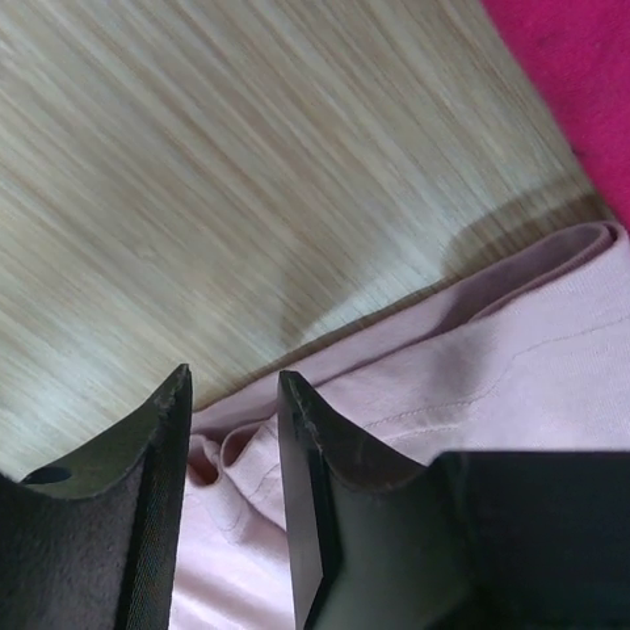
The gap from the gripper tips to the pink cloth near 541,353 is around 84 millimetres.
